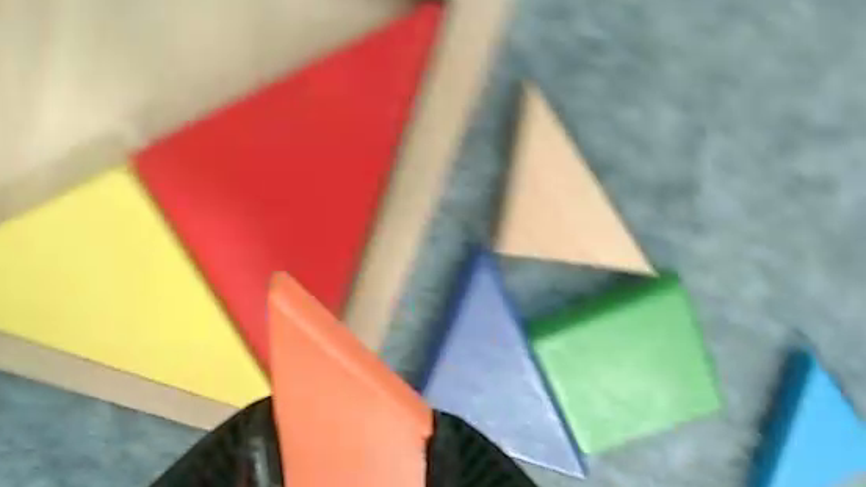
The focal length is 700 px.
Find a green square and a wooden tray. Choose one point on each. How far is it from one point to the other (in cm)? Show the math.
Green square: at (624, 359), depth ~ 15.8 cm
Wooden tray: at (36, 46), depth ~ 14.1 cm
Offset in the image plane ~ 13.8 cm
Depth offset = 15.8 - 14.1 = 1.7 cm
Distance = sqrt(offset in the image plane**2 + depth offset**2) = sqrt(13.8**2 + 1.7**2) = 13.9 cm
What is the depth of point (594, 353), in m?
0.158
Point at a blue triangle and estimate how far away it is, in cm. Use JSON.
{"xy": [484, 378], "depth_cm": 16.2}
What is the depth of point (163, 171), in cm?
14.2
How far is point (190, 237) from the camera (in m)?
0.149
